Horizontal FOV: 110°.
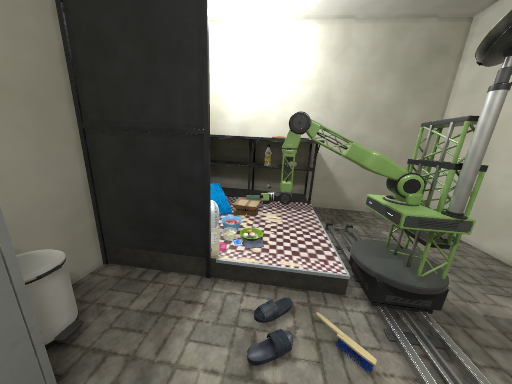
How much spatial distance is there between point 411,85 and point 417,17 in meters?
0.74

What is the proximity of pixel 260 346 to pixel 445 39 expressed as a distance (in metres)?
3.70

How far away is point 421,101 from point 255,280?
120.26 inches

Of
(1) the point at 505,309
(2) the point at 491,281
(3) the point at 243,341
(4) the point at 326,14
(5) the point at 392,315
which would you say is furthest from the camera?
(4) the point at 326,14

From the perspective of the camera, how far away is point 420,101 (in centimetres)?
238.6

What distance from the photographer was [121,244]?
128.1cm

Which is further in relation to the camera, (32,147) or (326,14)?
(326,14)

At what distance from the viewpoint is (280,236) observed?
1580 millimetres

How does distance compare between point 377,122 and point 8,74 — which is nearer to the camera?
point 8,74

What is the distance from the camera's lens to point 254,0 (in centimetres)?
206.3

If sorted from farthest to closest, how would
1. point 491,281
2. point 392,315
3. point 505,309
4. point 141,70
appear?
point 491,281, point 505,309, point 392,315, point 141,70

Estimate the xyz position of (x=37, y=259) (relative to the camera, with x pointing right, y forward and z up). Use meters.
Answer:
(-0.934, 0.773, -0.288)

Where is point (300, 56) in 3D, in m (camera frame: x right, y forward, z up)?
(0.596, 2.421, 1.813)

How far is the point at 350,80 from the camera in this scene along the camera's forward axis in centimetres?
242.1

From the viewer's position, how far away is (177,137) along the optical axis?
104.5 centimetres

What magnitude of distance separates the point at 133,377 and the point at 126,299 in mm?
448

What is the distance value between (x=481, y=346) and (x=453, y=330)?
0.10m

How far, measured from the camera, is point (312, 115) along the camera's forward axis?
2.58 m

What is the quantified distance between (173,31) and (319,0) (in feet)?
6.72

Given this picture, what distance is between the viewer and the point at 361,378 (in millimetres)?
751

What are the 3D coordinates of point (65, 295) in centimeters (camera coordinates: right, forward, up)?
(-87.8, 83.4, -47.7)

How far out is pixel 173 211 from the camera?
1.17 metres

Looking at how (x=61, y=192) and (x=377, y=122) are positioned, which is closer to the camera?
(x=61, y=192)
